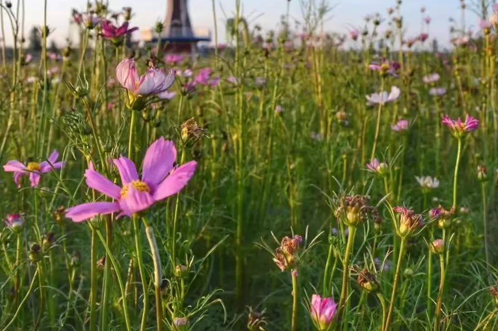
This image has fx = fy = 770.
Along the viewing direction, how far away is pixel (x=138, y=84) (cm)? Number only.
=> 47.5
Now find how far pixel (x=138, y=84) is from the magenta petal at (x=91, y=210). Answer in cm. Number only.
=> 9.4
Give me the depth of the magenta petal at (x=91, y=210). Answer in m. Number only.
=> 0.412
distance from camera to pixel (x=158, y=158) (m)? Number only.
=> 0.454
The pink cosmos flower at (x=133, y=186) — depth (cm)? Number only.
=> 42.2
